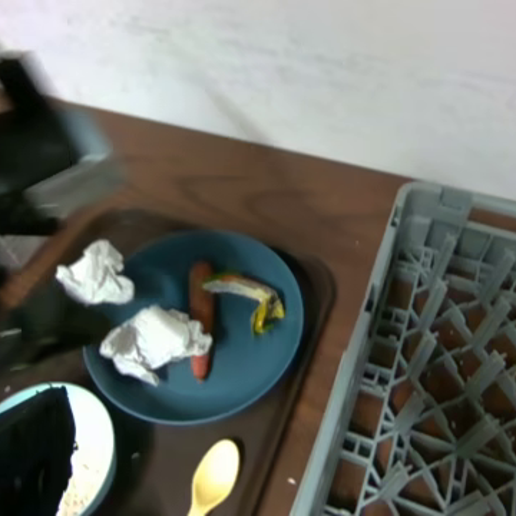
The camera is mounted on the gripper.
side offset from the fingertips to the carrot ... 9cm to the left
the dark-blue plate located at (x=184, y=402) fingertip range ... 36cm
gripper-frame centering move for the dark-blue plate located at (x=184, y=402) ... 10cm to the left, then 23cm down
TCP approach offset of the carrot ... 33cm
